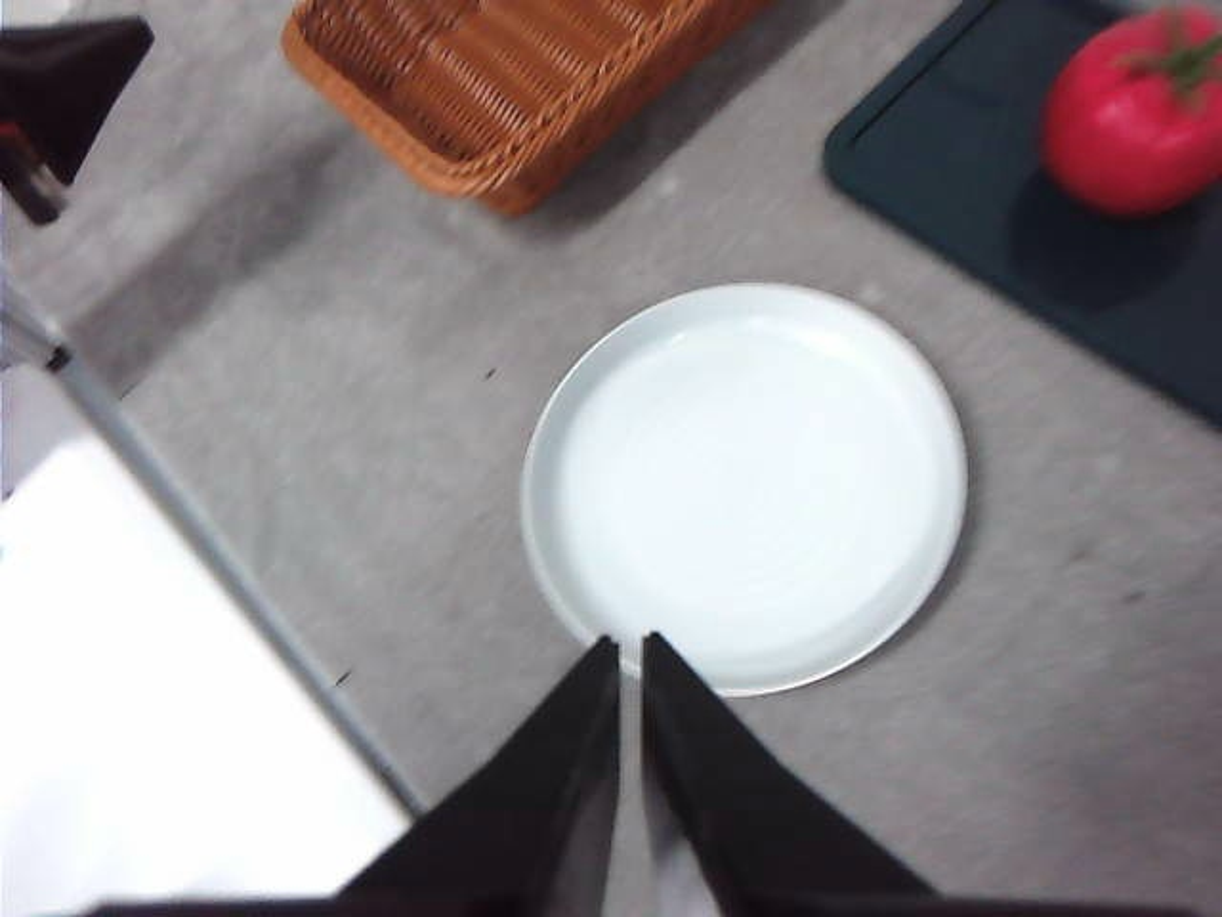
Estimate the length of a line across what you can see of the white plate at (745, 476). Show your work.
Real size ≈ 18.7 cm
Edges: (534, 433), (955, 539)
Size in the image = √((955 - 534)² + (539 - 433)²) = 434 px
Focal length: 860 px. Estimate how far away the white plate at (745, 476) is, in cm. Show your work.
Depth = focal length · real size / size in the image = 860 · 18.7 / 434 = 37.1 cm
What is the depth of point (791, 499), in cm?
37.3
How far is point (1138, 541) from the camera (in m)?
0.339
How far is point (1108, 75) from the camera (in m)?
0.343
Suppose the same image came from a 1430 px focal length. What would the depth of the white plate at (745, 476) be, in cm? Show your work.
Depth = focal length · real size / size in the image = 1430 · 18.7 / 434 = 61.6 cm
